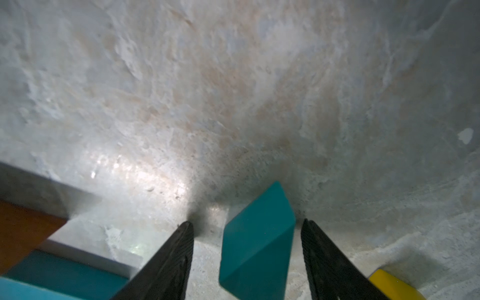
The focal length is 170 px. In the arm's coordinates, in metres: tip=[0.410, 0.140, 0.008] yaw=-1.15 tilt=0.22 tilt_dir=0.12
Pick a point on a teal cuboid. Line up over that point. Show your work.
Teal cuboid: pixel (247, 283)
Where the gripper would land: (244, 244)
Error right in the image ≈ 0.000 m
Error up in the image ≈ -0.002 m
Image right, in the arm's axes = (cos(yaw), sin(yaw)) = (cos(-1.15), sin(-1.15)) = (0.408, -0.913)
Image up, in the arm's axes = (-sin(yaw), cos(yaw)) = (0.913, 0.408)
Move = error right · image right + error up · image up = 0.000 · (0.408, -0.913) + (-0.002) · (0.913, 0.408) = (-0.002, -0.001) m
Target = tip + move = (0.410, 0.140) + (-0.002, -0.001) = (0.408, 0.139) m
Length of the move = √((-0.002)² + (-0.001)²) = 0.002 m
Already lined up (within 0.02 m)? 0.002 < 0.02, so yes
